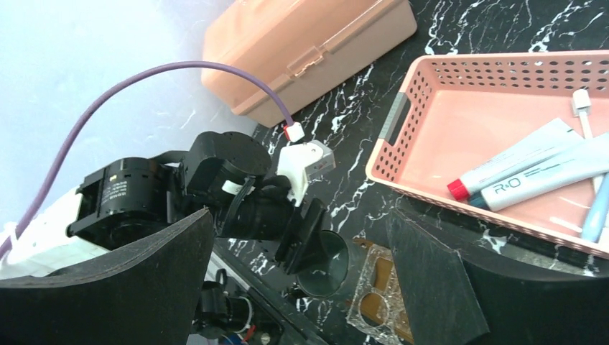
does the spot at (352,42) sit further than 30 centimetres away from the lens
yes
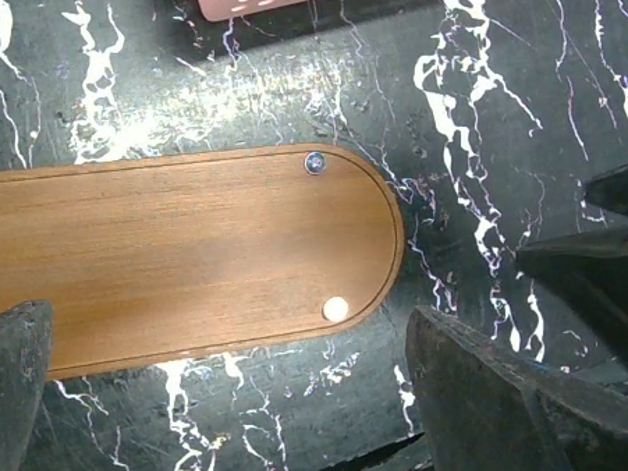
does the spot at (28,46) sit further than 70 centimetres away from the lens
no
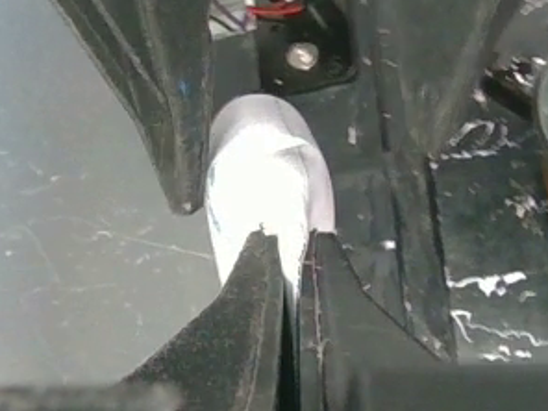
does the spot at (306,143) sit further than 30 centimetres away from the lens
no
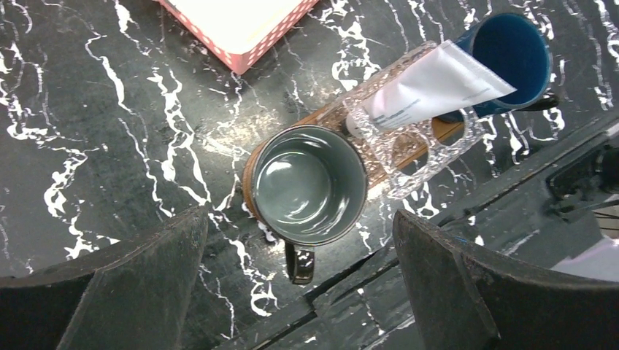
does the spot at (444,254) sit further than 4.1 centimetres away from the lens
yes
